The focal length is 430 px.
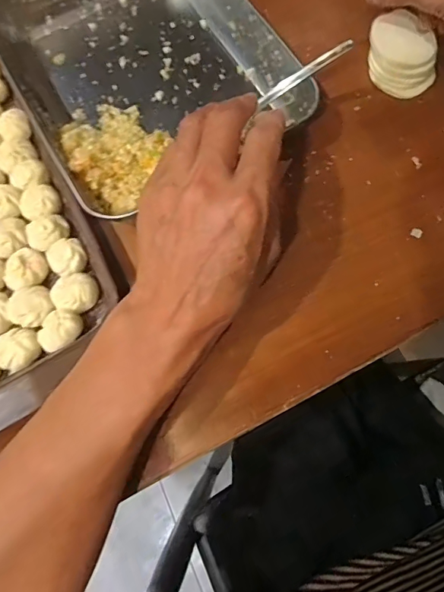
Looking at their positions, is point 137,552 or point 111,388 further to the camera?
point 137,552

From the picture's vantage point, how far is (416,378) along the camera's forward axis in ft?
2.18

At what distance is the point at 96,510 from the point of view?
0.841 feet

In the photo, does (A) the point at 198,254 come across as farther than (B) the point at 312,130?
No

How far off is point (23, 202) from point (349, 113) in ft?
0.89

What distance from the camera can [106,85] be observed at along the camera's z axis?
36.7cm

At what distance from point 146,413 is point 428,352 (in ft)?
3.49

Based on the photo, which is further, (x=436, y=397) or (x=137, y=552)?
(x=137, y=552)

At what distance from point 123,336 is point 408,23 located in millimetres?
353

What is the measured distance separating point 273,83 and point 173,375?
0.843 ft

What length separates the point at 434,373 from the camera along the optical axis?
0.66 metres

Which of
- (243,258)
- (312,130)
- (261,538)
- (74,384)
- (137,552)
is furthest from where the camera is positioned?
(137,552)

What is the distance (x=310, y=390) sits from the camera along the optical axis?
305mm

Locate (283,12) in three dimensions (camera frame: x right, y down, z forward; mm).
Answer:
(58, -270, 370)

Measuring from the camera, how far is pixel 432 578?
0.36m

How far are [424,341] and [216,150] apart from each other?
1083 millimetres

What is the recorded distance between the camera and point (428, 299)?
12.22 inches

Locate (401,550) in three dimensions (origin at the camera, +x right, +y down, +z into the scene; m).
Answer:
(0.163, 0.226, 0.406)

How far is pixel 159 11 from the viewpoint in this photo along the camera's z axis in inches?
15.09

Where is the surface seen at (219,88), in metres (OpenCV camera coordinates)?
(-0.003, -0.183, 0.356)

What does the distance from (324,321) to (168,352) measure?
0.12 meters

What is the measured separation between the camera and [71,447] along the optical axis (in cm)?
24.8

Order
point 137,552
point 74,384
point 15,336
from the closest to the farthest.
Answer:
point 74,384, point 15,336, point 137,552
